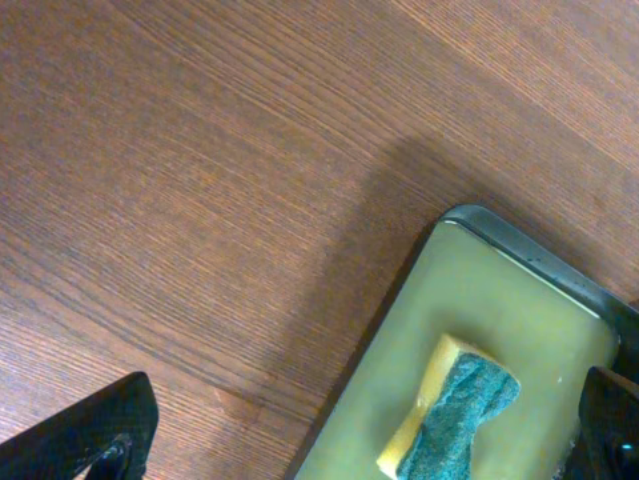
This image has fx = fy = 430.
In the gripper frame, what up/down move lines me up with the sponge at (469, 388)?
down 5.0 inches

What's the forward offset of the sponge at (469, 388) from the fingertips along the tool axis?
about 5.1 inches

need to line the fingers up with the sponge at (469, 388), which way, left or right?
right

